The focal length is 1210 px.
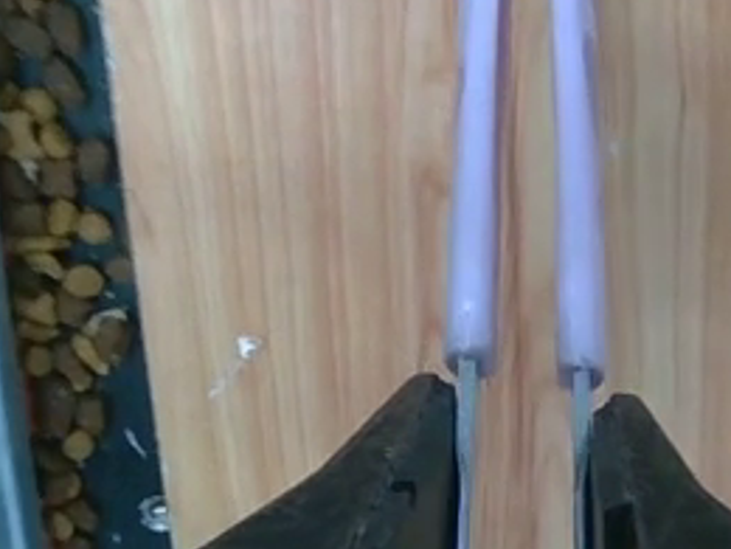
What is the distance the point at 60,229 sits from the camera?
0.243 meters

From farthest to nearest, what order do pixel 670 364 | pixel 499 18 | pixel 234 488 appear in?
1. pixel 234 488
2. pixel 670 364
3. pixel 499 18

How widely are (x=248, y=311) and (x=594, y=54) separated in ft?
0.258

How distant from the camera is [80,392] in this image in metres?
0.260

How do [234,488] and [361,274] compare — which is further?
[234,488]

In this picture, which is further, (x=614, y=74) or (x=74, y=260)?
(x=74, y=260)

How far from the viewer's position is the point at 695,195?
20.5 centimetres

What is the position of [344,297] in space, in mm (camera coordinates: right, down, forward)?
(-3, 4, 223)

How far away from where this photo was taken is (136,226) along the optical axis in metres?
0.223

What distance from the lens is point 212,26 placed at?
0.676ft

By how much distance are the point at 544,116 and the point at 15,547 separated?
14.0 cm

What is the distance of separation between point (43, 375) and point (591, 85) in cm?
13.0

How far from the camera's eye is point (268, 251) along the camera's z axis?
0.725 feet

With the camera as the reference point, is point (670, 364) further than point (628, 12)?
Yes

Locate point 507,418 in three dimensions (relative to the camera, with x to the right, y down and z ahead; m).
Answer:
(0.027, 0.027, 0.228)

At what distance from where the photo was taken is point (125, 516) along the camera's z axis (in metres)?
0.272

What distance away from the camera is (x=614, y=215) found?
0.685ft

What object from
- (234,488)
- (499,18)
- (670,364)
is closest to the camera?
(499,18)

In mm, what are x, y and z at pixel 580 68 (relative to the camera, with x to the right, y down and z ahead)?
(35, -33, 190)

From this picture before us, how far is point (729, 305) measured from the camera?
0.213m

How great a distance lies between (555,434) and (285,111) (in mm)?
78

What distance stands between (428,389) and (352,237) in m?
0.072

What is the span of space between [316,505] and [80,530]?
0.180 metres
